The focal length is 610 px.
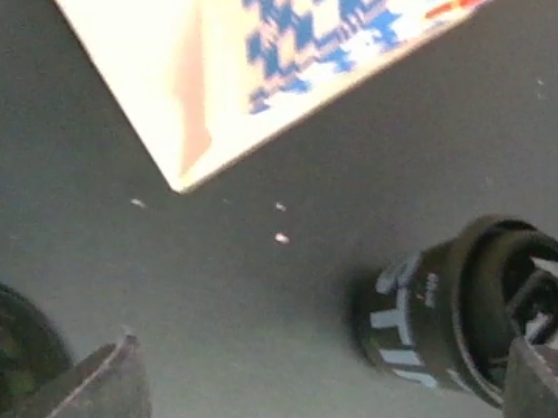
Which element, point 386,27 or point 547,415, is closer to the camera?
point 547,415

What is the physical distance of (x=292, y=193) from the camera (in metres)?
0.345

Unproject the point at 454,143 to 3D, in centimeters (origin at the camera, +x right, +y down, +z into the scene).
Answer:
(12.3, -4.6, 41.8)

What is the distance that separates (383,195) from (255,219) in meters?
0.090

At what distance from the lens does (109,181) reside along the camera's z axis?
0.296 meters

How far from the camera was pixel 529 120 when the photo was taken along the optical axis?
1.523 ft

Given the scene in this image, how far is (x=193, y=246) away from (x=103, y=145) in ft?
0.215

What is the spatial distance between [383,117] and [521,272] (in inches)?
6.03

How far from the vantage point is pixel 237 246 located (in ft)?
1.055

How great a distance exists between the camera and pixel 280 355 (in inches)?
12.65

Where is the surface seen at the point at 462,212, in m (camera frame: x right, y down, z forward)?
(0.124, 0.002, 0.407)

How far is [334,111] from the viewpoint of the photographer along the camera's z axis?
0.371 meters

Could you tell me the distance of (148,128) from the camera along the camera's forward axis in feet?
0.987

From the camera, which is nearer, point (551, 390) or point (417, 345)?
point (551, 390)

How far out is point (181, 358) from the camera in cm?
29.6

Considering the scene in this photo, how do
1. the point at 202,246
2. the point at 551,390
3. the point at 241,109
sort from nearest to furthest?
the point at 551,390
the point at 241,109
the point at 202,246

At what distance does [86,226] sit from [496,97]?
316mm

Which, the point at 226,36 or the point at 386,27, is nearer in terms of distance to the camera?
the point at 386,27

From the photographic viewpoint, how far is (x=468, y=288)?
263 mm

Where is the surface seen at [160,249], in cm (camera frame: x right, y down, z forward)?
(-5.7, 1.9, 30.2)

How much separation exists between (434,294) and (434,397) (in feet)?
0.387

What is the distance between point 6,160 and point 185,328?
111 millimetres

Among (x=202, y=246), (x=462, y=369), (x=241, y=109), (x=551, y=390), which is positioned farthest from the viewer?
(x=202, y=246)
